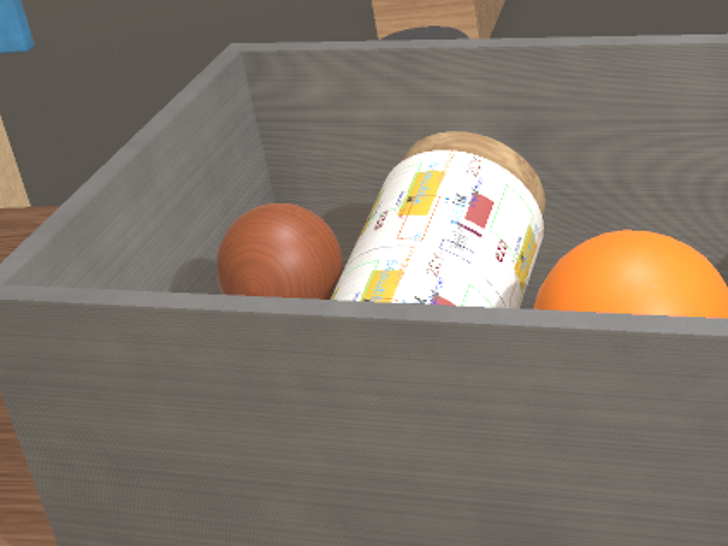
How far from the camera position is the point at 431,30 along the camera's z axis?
2.900 ft

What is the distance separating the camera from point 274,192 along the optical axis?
81.8 centimetres

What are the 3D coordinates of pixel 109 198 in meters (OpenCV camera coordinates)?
(-0.117, -0.034, 0.661)

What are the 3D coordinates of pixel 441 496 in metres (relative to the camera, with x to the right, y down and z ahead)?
(0.030, 0.088, 0.553)

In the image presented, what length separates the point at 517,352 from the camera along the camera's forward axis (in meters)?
0.503

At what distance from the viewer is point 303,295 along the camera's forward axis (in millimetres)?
619

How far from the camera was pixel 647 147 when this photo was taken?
2.362 feet

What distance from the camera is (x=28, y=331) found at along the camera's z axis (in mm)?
583

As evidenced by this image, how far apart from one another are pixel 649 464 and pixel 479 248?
0.454 ft

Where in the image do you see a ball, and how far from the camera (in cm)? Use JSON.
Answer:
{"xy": [279, 254], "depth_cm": 61.3}

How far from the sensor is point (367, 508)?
1.872ft

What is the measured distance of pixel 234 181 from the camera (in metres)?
0.775
